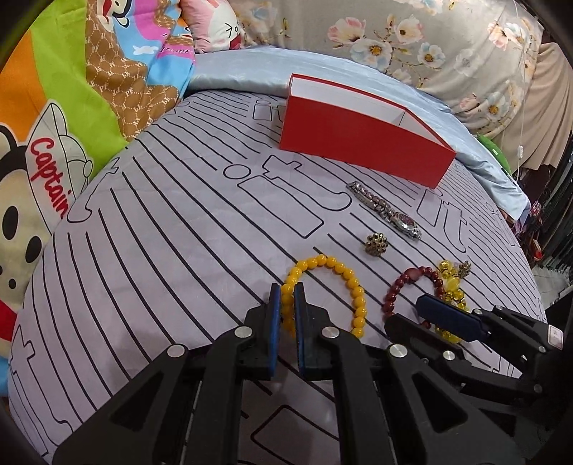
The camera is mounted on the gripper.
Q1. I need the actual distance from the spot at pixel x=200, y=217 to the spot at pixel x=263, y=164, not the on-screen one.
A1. I get 9.0 cm.

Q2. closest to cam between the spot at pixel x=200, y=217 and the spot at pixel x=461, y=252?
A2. The spot at pixel x=200, y=217 is in front.

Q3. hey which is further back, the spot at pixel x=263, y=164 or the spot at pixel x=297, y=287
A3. The spot at pixel x=263, y=164 is more distant.

